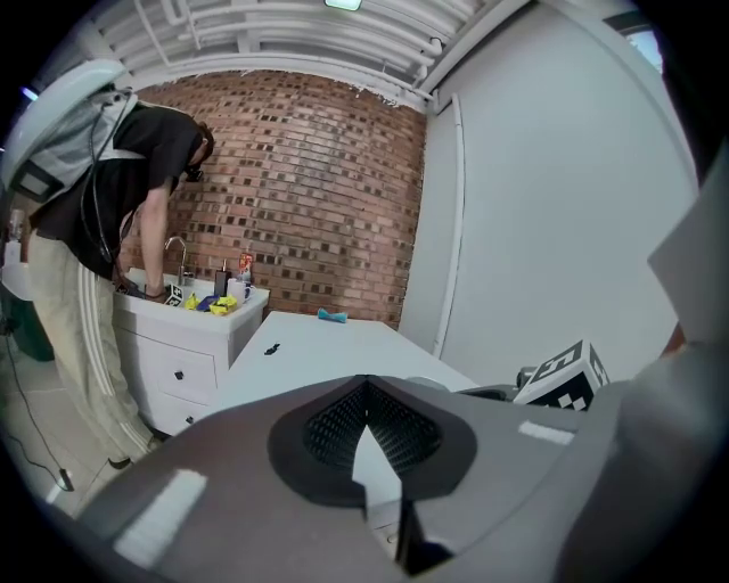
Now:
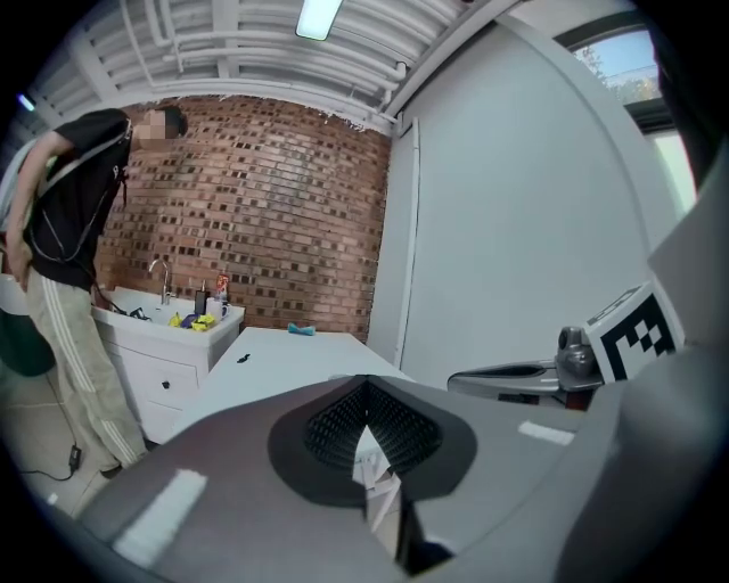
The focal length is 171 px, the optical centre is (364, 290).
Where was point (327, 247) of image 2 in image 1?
[360, 227]
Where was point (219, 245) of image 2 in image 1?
[242, 222]
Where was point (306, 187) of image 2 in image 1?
[339, 161]
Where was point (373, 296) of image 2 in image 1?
[406, 283]
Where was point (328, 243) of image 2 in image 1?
[362, 222]
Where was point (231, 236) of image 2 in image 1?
[256, 212]
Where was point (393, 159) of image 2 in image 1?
[430, 138]
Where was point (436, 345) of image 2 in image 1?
[486, 340]
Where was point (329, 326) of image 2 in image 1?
[360, 313]
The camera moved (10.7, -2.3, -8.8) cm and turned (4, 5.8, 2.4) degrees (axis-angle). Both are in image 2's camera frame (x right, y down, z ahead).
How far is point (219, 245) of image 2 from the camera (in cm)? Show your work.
In image 1: (242, 222)
Lens distortion: too large to triangulate
Depth ≈ 83.8 cm
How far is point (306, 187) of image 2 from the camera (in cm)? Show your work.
In image 1: (339, 161)
Lens distortion: too large to triangulate
Depth ≈ 103.0 cm
